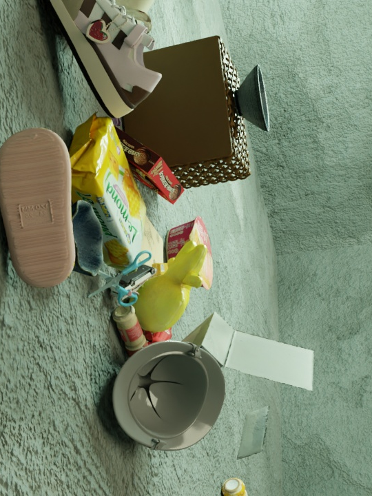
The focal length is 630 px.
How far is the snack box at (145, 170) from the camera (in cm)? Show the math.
Edges: (116, 127), (174, 203)
Actual size ≈ 17.4 cm
Size in pixels = √((174 − 116)² + (203 − 127)²) = 96 px
Depth = focal length × actual size / size in pixels = 630 × 17.4 / 96 = 114.2 cm
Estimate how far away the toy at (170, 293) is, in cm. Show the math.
Edges: (137, 320), (207, 250)
Actual size ≈ 18.3 cm
Size in pixels = √((207 − 137)² + (320 − 250)²) = 99 px
Depth = focal length × actual size / size in pixels = 630 × 18.3 / 99 = 116.5 cm
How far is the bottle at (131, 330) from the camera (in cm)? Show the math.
Edges: (119, 306), (138, 350)
Actual size ≈ 8.5 cm
Size in pixels = √((138 − 119)² + (350 − 306)²) = 48 px
Depth = focal length × actual size / size in pixels = 630 × 8.5 / 48 = 111.6 cm
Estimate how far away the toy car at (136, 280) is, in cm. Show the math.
Edges: (112, 293), (155, 268)
Actual size ≈ 8.8 cm
Size in pixels = √((155 − 112)² + (293 − 268)²) = 50 px
Depth = focal length × actual size / size in pixels = 630 × 8.8 / 50 = 110.9 cm
